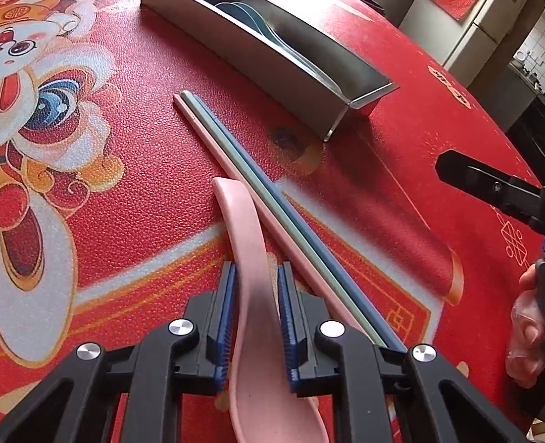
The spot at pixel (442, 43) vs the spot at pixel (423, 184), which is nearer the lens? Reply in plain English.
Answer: The spot at pixel (423, 184) is closer to the camera.
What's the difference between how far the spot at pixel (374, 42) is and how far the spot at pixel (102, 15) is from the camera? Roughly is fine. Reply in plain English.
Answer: About 20cm.
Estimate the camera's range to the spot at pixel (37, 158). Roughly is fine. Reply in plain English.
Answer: About 13cm.
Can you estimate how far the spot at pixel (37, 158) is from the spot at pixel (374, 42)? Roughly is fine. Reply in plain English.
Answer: Around 49cm, point to point.
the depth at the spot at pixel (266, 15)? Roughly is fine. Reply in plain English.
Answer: It's about 27cm away.
